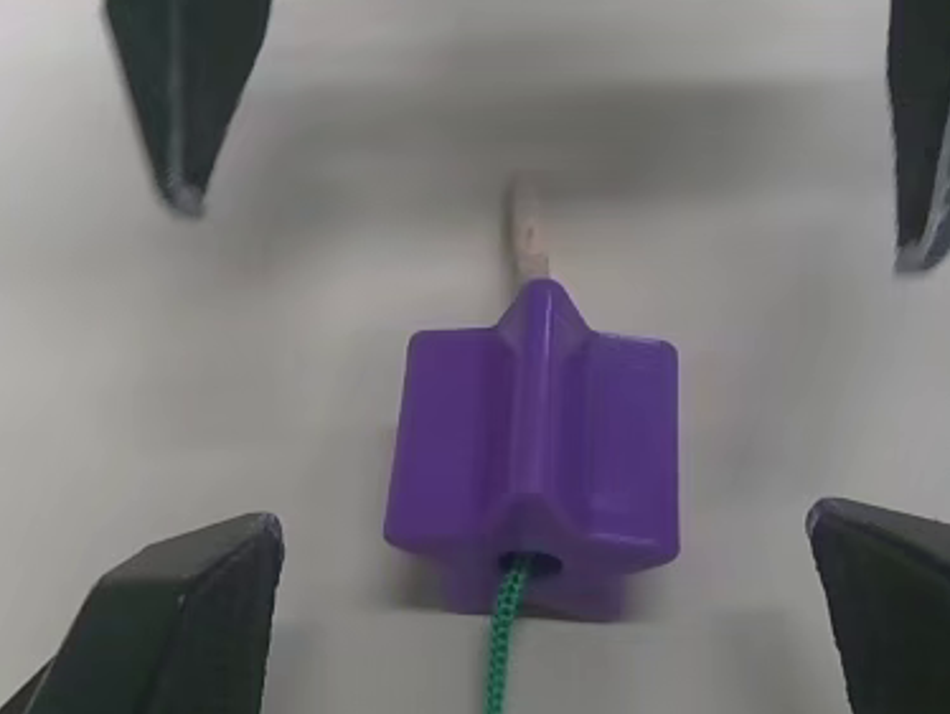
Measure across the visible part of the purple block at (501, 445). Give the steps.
True size ~ 2.9 cm
Edges: (397, 439), (676, 456)
Size in pixels = sqrt((676 - 397)**2 + (456 - 439)**2) = 280 px
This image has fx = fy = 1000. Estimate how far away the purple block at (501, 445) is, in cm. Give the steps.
Depth = focal length * true size / size in pixels = 1000 * 2.9 / 280 = 10.4 cm
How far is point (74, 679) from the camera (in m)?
0.07
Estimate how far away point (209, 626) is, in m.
0.07
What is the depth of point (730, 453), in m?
0.12
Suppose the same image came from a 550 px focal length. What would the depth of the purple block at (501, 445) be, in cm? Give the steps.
Depth = focal length * true size / size in pixels = 550 * 2.9 / 280 = 5.7 cm
